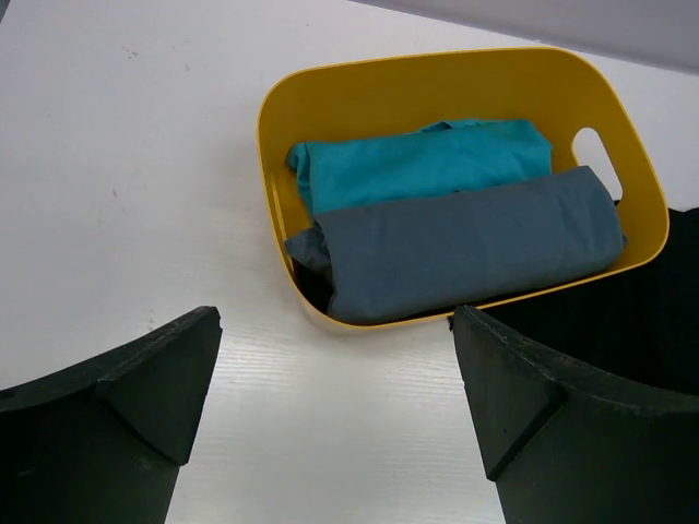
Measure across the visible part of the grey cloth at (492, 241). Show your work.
Real span ≈ 24.3 cm
Edges: (320, 273), (618, 219)
Apparent span = √((618 - 320)² + (273 - 219)²) = 303 px
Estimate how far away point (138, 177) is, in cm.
40.2
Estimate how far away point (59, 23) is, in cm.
44.0
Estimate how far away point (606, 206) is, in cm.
34.3
